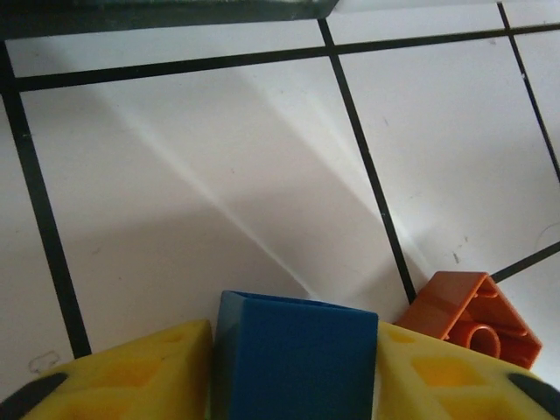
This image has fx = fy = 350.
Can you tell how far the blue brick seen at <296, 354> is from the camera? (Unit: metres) The estimated depth of the blue brick seen at <296, 354> from the camera is 0.072 metres.
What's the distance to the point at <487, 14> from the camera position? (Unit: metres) The point at <487, 14> is at a depth of 0.157 metres.
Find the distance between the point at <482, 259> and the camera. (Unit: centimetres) Looking through the camera, the point at <482, 259> is about 13.5 centimetres away.
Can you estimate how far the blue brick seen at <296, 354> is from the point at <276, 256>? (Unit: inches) distance from the point at <276, 256> to the blue brick seen at <296, 354> is roughly 1.5 inches
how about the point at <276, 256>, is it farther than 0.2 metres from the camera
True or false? false
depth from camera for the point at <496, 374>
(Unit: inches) The point at <496, 374> has a depth from the camera of 2.5 inches.
